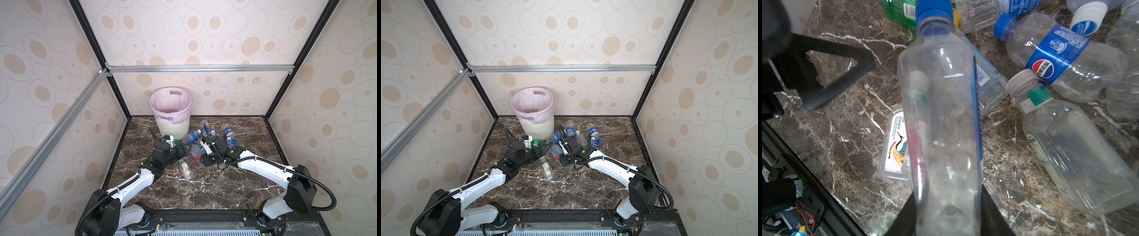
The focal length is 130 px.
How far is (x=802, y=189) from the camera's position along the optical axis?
29.4 cm

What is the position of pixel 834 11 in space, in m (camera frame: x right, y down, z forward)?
(-0.308, -0.261, 0.348)

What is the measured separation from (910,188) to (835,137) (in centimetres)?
21.3

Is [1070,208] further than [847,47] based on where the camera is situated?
Yes

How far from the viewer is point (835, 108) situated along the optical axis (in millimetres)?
311

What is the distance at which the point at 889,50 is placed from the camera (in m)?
0.288

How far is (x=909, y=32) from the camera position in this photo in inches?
11.00

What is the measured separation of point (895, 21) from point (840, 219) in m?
0.394

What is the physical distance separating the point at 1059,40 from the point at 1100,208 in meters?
0.169

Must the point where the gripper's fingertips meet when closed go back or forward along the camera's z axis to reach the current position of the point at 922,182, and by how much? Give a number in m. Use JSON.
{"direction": "back", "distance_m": 0.026}

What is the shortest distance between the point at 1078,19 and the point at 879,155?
37.6 centimetres

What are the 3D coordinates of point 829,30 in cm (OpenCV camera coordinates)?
(-32.0, -21.4, 34.6)

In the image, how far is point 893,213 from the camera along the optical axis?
246 millimetres

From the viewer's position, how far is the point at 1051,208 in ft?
0.609

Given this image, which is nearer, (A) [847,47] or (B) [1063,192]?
(A) [847,47]

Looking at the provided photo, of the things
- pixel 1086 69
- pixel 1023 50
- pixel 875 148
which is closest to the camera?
pixel 1086 69

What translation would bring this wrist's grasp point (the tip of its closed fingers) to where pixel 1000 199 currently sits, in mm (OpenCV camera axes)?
(77, 68, 109)

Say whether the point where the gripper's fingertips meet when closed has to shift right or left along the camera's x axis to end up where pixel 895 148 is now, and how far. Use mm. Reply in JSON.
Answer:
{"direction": "left", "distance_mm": 77}

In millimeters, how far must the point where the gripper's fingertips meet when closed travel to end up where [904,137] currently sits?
116

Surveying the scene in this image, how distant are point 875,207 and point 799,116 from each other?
0.305 metres

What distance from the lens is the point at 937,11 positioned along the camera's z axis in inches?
3.57

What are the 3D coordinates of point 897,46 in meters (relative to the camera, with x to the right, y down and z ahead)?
(-0.113, -0.141, 0.283)

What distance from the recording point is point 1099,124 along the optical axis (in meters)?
0.182

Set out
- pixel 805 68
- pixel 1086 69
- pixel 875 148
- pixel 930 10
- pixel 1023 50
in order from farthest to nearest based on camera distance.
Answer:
pixel 875 148
pixel 1023 50
pixel 1086 69
pixel 805 68
pixel 930 10

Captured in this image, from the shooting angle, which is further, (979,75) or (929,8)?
(979,75)

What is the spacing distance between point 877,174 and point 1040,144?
28.6cm

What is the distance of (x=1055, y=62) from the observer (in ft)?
0.515
